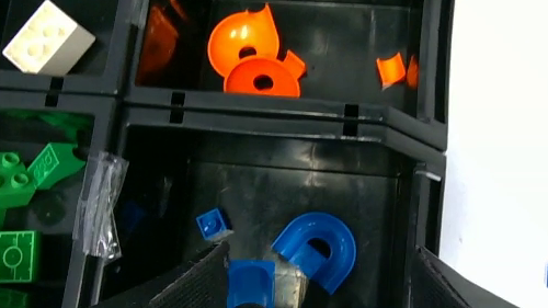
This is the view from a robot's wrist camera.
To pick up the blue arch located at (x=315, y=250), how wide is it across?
~1.9 in

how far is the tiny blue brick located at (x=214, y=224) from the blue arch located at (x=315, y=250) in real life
~2.8 in

